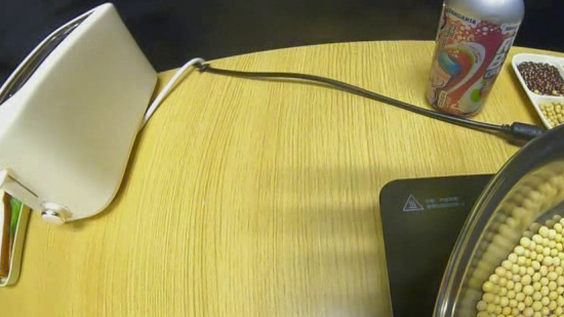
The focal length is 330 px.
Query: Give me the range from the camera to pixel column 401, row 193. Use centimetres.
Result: About 19.9 cm
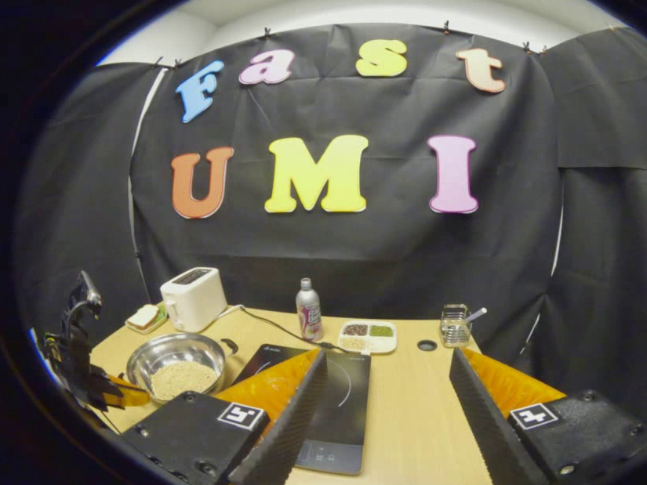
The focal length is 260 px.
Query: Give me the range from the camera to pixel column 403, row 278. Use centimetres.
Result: About 82.2 cm
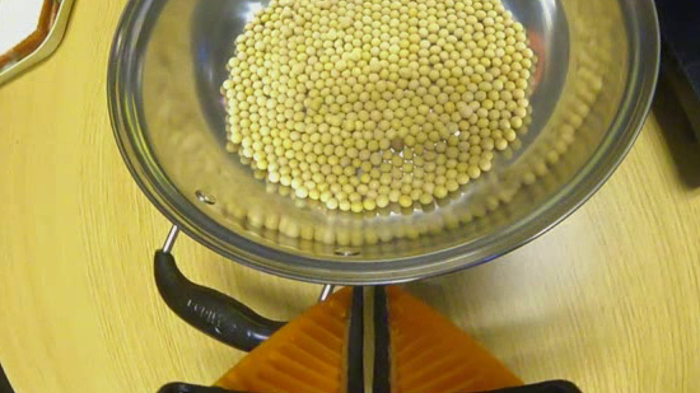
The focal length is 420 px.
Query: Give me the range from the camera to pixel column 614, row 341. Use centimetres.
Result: About 16.8 cm
